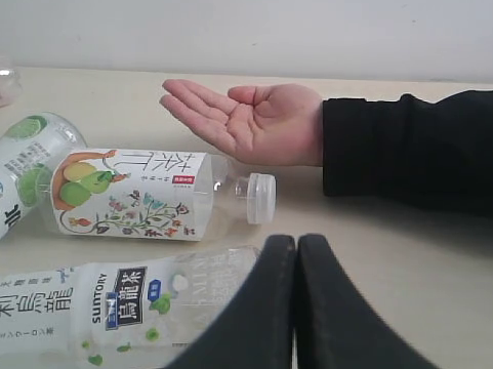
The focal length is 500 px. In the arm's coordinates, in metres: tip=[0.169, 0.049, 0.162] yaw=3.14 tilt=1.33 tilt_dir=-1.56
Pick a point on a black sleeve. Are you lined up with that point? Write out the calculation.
Black sleeve: pixel (480, 151)
Going straight down, the gripper lands: below the image
Offset right in the image ≈ 0.129 m
Offset up in the image ≈ 0.201 m
Image right, in the arm's axes = (cos(yaw), sin(yaw)) = (cos(3.14), sin(3.14)) = (-1.000, 0.002)
Image up, in the arm's axes = (-sin(yaw), cos(yaw)) = (-0.002, -1.000)
Move = offset right * image right + offset up * image up = 0.129 * (-1.000, 0.002) + 0.201 * (-0.002, -1.000) = (-0.129, -0.201) m
Goal = tip + move = (0.169, 0.049) + (-0.129, -0.201) = (0.040, -0.152) m
Length of the move = sqrt((-0.129)^2 + (-0.201)^2) = 0.239 m
Lined up (within 0.02 m)? 0.239 >= 0.02, so no
